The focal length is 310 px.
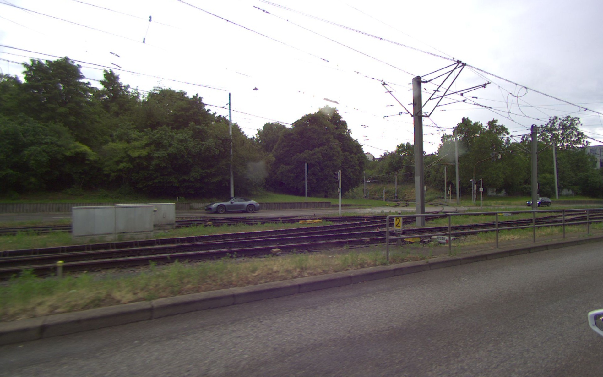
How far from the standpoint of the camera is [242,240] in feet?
31.1

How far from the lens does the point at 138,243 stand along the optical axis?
9.31 metres

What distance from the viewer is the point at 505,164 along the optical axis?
198ft

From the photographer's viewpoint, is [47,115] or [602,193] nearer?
[47,115]

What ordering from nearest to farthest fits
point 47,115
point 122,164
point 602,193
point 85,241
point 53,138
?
point 85,241, point 53,138, point 122,164, point 47,115, point 602,193

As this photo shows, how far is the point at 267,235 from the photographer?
9980 mm

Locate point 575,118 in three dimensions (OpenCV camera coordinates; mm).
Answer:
(66779, -17044, 75980)

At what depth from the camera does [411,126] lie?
15891mm

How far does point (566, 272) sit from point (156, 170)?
87.5 ft

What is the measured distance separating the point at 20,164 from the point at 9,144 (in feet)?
5.09

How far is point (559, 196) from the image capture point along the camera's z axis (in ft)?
192

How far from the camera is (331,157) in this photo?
140 feet

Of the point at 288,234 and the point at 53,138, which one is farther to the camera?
the point at 53,138

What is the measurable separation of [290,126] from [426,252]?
39805 millimetres

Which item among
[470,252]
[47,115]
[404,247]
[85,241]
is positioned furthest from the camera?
[47,115]

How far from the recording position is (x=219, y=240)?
9.13m

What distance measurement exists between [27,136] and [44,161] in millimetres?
1899

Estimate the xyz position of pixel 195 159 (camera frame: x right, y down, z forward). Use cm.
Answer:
(-1000, -278, 2846)

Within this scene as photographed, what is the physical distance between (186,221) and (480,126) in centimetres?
7043

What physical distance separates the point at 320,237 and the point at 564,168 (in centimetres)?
8208

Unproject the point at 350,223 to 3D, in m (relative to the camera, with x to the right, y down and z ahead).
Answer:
(2.48, 1.65, 16.22)

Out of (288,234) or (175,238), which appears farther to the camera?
(288,234)

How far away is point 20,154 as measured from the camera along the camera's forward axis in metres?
21.7
